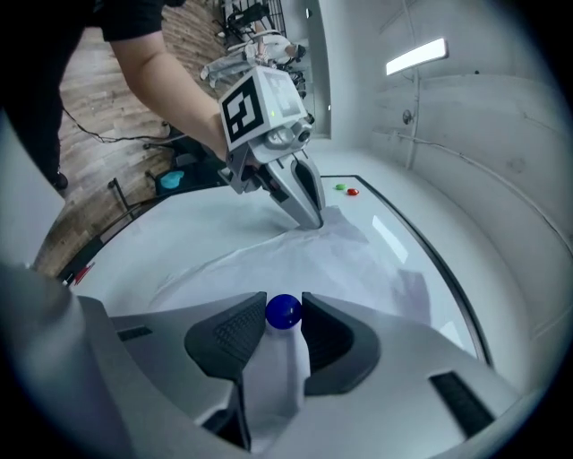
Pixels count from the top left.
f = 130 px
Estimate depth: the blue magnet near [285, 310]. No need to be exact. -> 97 mm
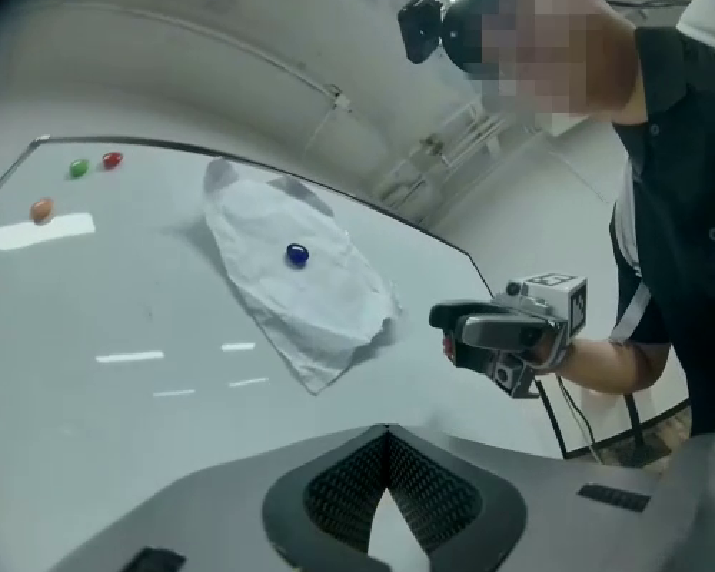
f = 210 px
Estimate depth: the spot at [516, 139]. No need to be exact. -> 1845 mm
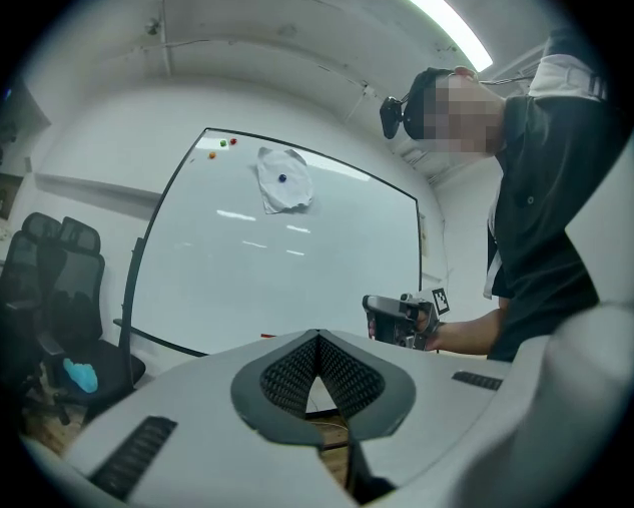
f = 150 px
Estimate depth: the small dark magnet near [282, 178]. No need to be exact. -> 562 mm
